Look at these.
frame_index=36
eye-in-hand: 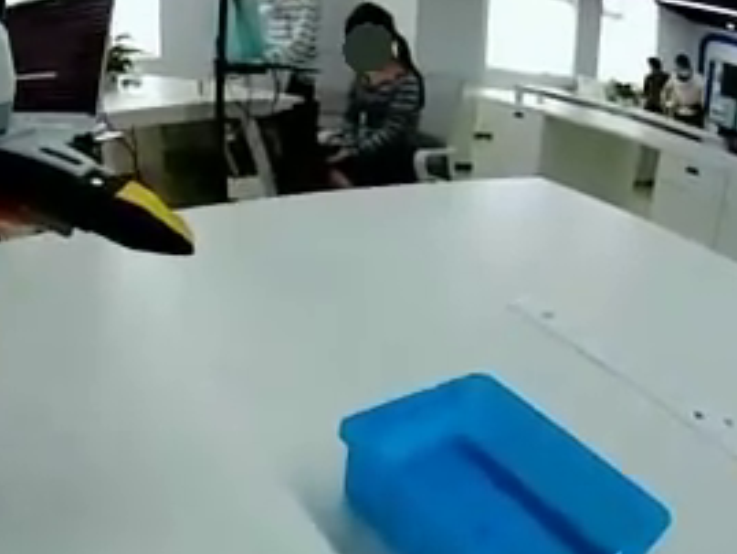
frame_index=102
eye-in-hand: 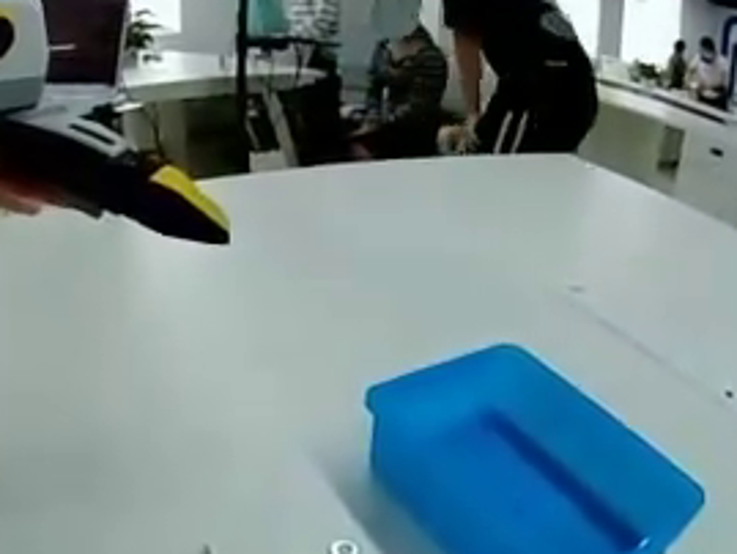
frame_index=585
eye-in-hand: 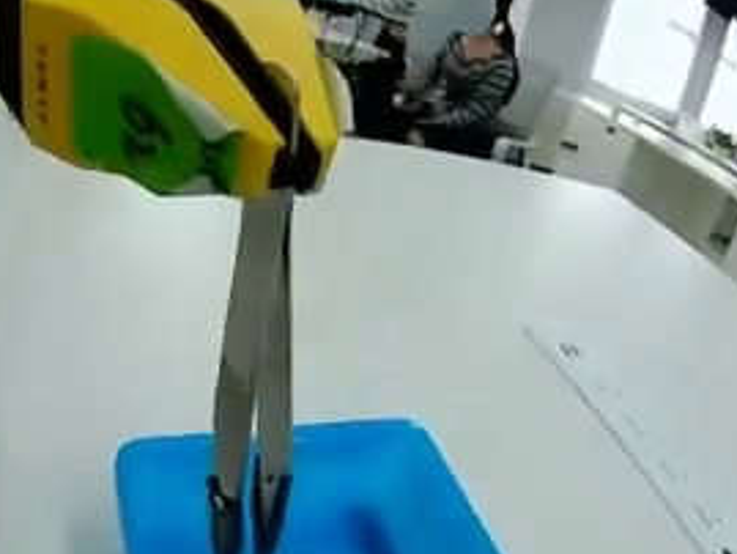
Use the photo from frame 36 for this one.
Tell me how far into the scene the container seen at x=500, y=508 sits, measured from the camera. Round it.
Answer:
33 centimetres
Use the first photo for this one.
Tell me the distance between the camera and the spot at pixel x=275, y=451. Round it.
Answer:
37 centimetres
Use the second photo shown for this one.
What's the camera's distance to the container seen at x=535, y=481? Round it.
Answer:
33 centimetres
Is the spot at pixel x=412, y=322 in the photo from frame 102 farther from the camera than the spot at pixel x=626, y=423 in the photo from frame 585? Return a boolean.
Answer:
true
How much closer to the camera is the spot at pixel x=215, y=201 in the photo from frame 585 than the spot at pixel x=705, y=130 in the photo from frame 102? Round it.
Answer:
193 centimetres
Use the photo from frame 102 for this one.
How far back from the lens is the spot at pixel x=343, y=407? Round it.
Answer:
38 centimetres
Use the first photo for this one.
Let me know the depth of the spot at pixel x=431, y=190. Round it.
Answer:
105 centimetres
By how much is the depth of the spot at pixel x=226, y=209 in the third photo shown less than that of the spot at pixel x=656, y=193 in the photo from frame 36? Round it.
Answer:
206 centimetres
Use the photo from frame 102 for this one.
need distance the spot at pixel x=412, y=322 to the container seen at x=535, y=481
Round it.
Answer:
20 centimetres
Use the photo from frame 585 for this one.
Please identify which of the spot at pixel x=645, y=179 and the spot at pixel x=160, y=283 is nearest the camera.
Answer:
the spot at pixel x=160, y=283
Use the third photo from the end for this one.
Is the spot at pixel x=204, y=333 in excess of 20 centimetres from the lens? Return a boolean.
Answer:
true
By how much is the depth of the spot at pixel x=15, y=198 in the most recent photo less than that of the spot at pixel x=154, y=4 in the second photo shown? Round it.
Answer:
340 centimetres
